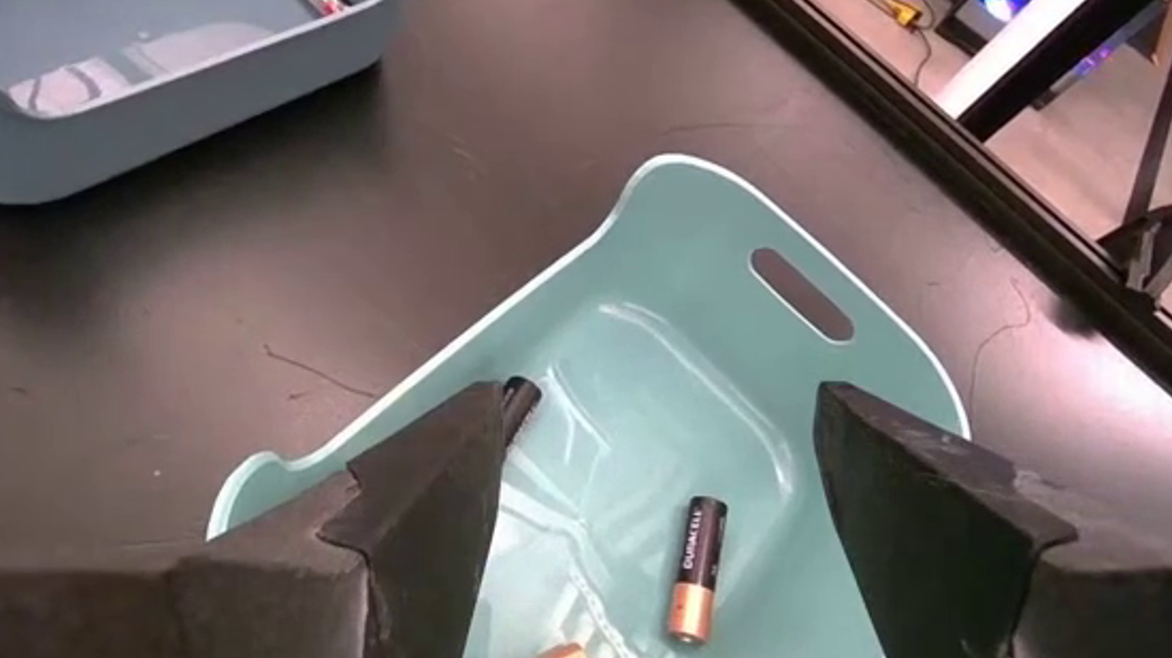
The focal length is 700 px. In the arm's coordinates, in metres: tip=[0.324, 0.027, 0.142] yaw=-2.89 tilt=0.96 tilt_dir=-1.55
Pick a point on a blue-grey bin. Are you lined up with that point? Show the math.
Blue-grey bin: pixel (116, 37)
Spot straight below the gripper: (466, 594)
Error right in the image ≈ -0.180 m
Error up in the image ≈ 0.214 m
Image right, in the arm's axes = (cos(yaw), sin(yaw)) = (cos(-2.89), sin(-2.89)) = (-0.969, -0.249)
Image up, in the arm's axes = (-sin(yaw), cos(yaw)) = (0.249, -0.969)
Move = error right * image right + error up * image up = -0.180 * (-0.969, -0.249) + 0.214 * (0.249, -0.969) = (0.228, -0.163) m
Target = tip + move = (0.324, 0.027) + (0.228, -0.163) = (0.552, -0.136) m
Distance to move = sqrt(0.228^2 + (-0.163)^2) = 0.280 m
Lined up (within 0.02 m)? 0.280 >= 0.02, so no
